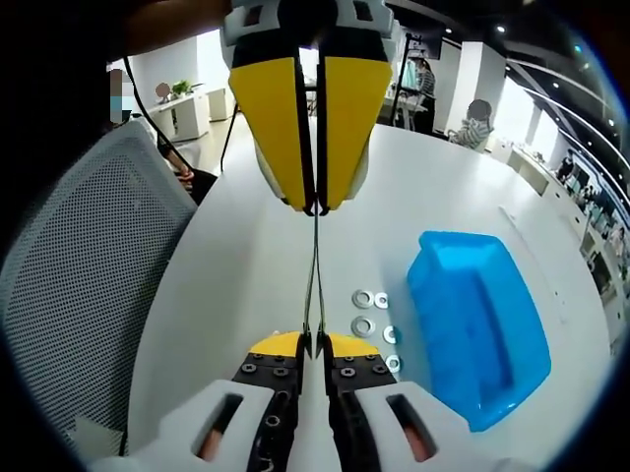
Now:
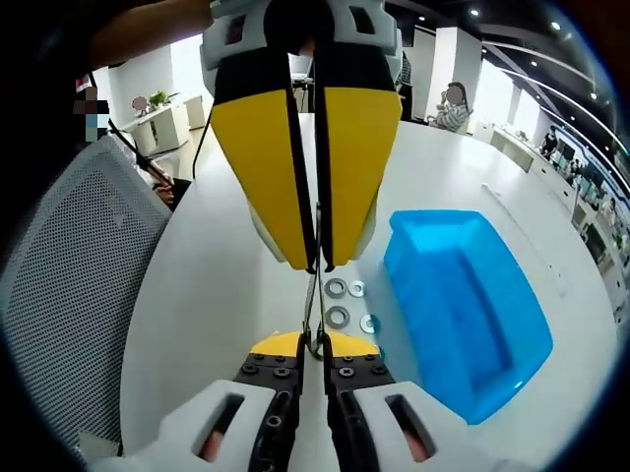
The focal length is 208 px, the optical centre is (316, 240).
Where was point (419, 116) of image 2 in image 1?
[440, 129]
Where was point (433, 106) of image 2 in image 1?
[456, 121]
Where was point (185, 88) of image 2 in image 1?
[208, 81]
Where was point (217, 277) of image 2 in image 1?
[245, 277]
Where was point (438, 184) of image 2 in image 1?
[459, 203]
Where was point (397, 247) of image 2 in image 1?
[422, 264]
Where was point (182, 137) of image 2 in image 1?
[202, 127]
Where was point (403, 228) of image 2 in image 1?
[430, 247]
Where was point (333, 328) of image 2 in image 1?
[358, 337]
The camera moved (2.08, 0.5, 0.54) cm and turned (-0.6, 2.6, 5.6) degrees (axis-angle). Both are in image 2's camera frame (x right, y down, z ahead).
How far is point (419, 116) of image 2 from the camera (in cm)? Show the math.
Same point in image 1: (440, 129)
Lens distortion: too large to triangulate
Estimated depth ≈ 332.5 cm
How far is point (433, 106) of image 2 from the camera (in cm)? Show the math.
Same point in image 1: (456, 121)
Lens distortion: too large to triangulate
Estimated depth ≈ 298.0 cm
